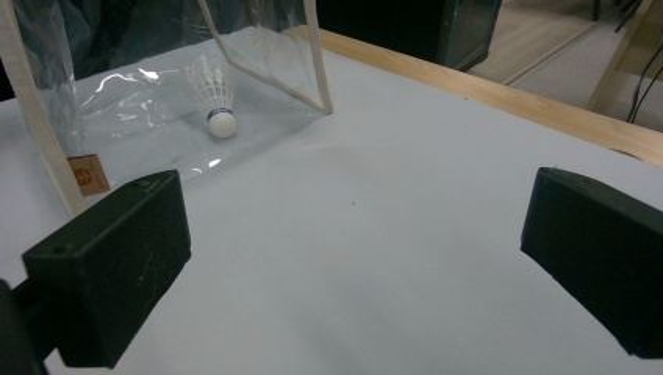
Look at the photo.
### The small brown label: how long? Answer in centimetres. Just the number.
2.8

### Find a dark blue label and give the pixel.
No dark blue label visible.

